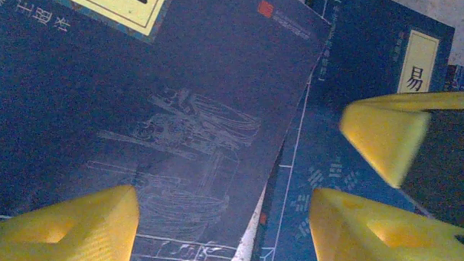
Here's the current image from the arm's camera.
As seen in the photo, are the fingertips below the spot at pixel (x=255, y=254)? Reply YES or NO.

NO.

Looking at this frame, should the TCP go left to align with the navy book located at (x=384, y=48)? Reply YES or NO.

NO

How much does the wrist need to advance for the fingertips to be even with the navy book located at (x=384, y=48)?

I'd say 4.6 in.

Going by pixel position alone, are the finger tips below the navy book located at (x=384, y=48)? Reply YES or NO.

YES.

